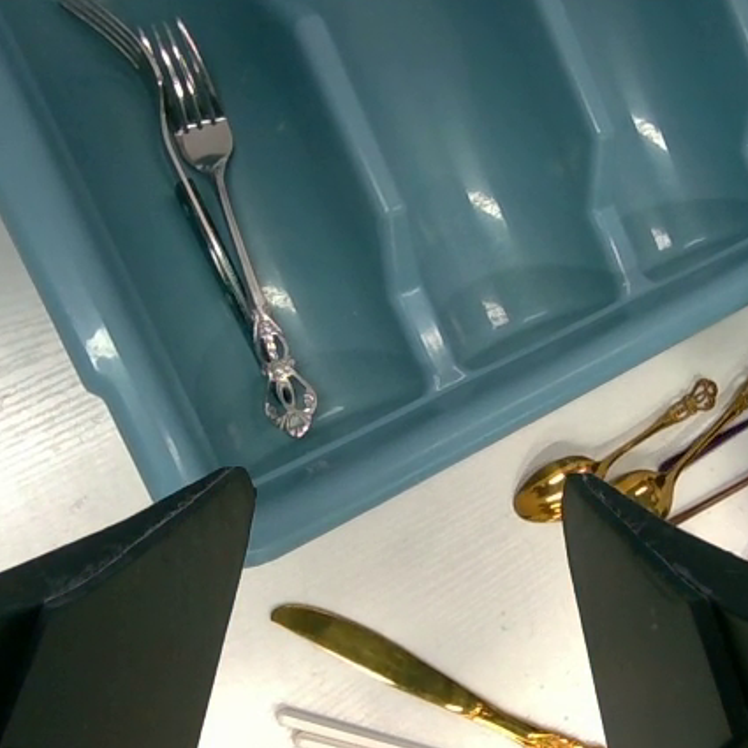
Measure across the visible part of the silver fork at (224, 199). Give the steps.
True size ≈ 20.1 cm
Endpoints: (165, 25), (304, 432)
Apparent size = √((304 − 165)² + (432 − 25)²) = 430 px
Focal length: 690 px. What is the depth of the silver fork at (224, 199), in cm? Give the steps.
Distance from the camera = focal length × true size ÷ apparent size = 690 × 20.1 ÷ 430 = 32.3 cm
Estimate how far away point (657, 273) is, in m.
0.388
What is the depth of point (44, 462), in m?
0.309
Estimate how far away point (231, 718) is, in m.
0.331
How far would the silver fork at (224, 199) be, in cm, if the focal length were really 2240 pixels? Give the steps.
Distance from the camera = focal length × true size ÷ apparent size = 2240 × 20.1 ÷ 430 = 104.7 cm
